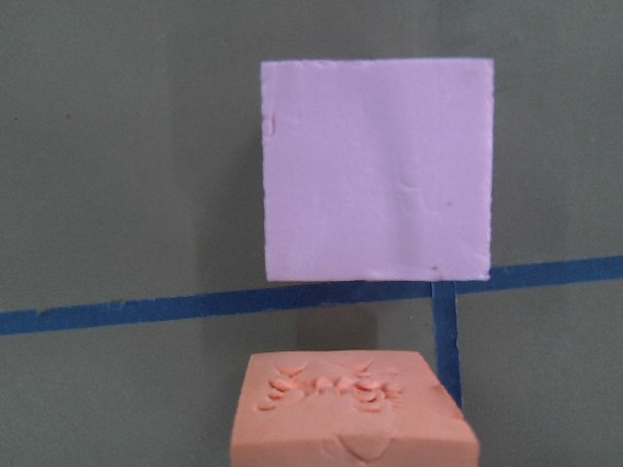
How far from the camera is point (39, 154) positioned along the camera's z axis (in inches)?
6.98

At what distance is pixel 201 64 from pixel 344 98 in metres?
0.082

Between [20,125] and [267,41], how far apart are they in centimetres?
10.1

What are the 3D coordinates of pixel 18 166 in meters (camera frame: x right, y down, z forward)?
(-0.116, -0.027, 0.178)

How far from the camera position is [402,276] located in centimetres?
12.4

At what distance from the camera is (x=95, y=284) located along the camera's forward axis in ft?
0.600

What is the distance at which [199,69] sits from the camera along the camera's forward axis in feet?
0.575

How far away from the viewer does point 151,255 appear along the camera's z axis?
7.17 inches

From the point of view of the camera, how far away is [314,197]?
0.121m

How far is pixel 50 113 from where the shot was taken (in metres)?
0.176

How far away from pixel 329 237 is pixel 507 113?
104 mm

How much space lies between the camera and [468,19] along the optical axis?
0.575ft

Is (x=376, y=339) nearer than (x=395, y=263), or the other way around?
(x=395, y=263)

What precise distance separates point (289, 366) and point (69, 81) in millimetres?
137

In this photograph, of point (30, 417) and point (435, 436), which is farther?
point (30, 417)

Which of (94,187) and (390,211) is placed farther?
(94,187)

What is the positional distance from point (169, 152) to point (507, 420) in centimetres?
17.8

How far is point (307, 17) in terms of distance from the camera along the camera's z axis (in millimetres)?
174

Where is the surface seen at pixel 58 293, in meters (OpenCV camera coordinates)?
(-0.102, 0.023, 0.183)

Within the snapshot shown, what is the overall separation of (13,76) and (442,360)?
0.205m

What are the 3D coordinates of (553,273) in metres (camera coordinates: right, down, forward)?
(0.099, 0.015, 0.185)
